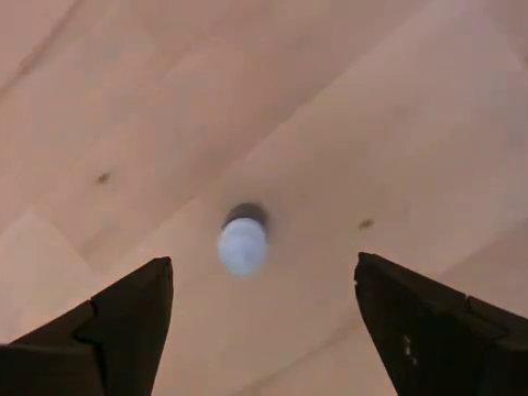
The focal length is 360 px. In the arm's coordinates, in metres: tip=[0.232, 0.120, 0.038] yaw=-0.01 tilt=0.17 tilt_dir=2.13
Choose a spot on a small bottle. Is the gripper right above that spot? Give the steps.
Small bottle: at (243, 235)
Where the gripper would land: (261, 234)
Offset right in the picture ≈ -0.007 m
Offset up in the picture ≈ 0.000 m
Picture right, in the arm's axes = (cos(yaw), sin(yaw)) = (cos(-0.01), sin(-0.01)) = (1.000, -0.010)
Picture up, in the arm's axes = (-sin(yaw), cos(yaw)) = (0.010, 1.000)
Move = offset right × picture right + offset up × picture up = -0.007 × (1.000, -0.010) + 0.000 × (0.010, 1.000) = (-0.007, 0.000) m
New position = tip + move = (0.232, 0.120) + (-0.007, 0.000) = (0.225, 0.120) m
Length of the move = √((-0.007)² + 0.000²) = 0.007 m
Lined up (within 0.02 m)? 0.007 < 0.02, so yes
